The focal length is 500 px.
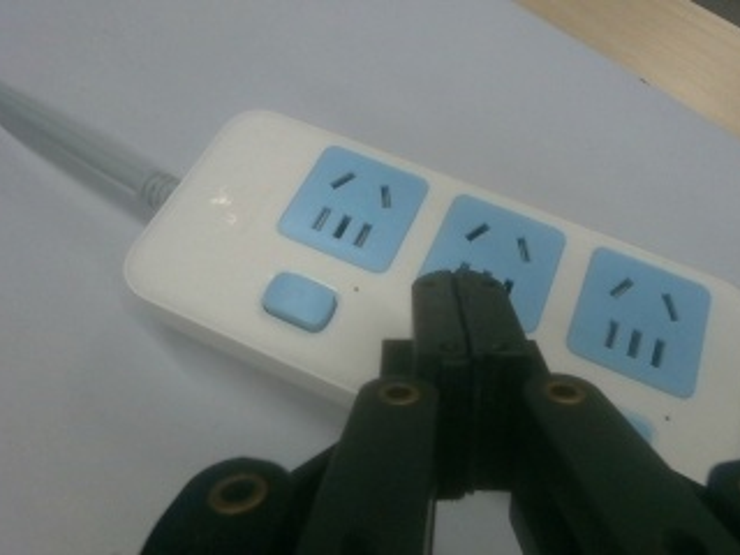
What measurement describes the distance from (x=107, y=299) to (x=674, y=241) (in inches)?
7.64

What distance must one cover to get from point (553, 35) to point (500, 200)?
0.390 ft

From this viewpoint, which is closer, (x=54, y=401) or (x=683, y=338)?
(x=683, y=338)

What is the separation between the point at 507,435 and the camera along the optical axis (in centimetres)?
7.7

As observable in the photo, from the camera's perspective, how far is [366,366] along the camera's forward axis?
0.126 meters

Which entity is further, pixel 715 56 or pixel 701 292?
pixel 715 56

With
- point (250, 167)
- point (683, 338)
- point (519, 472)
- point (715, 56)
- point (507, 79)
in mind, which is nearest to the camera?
point (519, 472)

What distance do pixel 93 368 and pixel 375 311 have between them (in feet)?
0.295

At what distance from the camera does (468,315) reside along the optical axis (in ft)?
0.290

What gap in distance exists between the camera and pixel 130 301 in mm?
166

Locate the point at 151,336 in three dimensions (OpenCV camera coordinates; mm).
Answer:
(-67, 18, 161)

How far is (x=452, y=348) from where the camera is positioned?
8.0 centimetres

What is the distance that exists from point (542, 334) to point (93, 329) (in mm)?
135

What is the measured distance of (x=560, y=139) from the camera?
192 millimetres

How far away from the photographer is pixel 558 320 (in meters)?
0.129

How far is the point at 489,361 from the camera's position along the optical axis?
0.077 metres

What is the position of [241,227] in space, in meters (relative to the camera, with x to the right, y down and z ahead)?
(-0.036, -0.014, 0.144)
